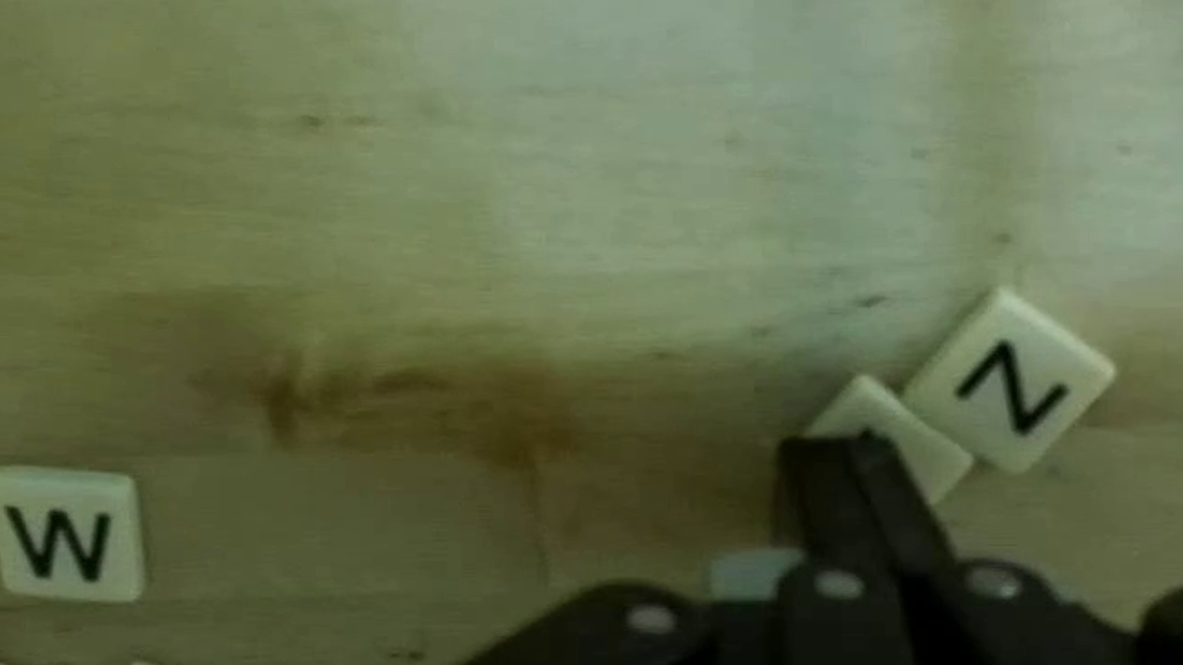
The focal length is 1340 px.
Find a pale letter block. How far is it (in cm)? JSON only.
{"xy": [921, 448], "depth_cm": 17.2}
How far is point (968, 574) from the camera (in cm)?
12.9
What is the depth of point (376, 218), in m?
0.162
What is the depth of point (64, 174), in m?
0.161
